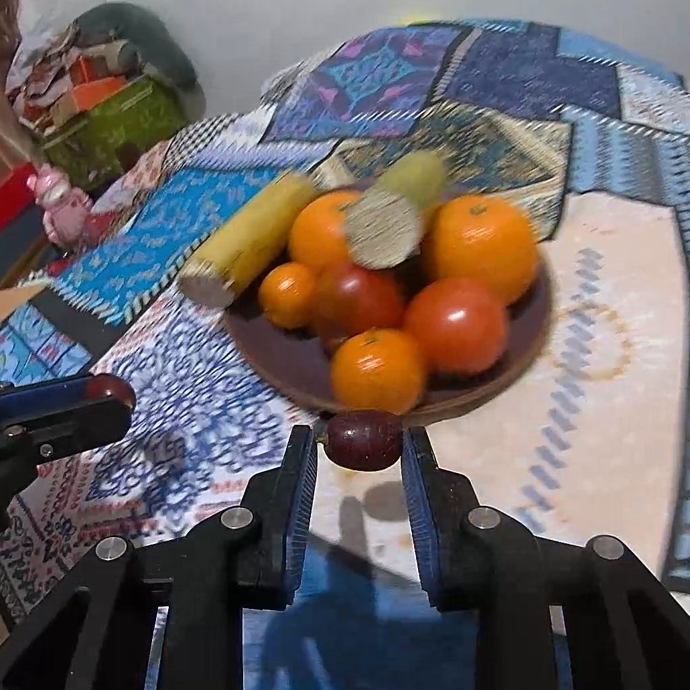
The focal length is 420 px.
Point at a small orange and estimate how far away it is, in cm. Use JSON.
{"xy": [379, 369], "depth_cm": 15.8}
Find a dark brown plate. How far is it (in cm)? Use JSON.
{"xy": [290, 360], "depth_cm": 21.0}
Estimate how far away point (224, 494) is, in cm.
16.7
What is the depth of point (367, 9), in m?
1.003
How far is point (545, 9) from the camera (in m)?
0.844
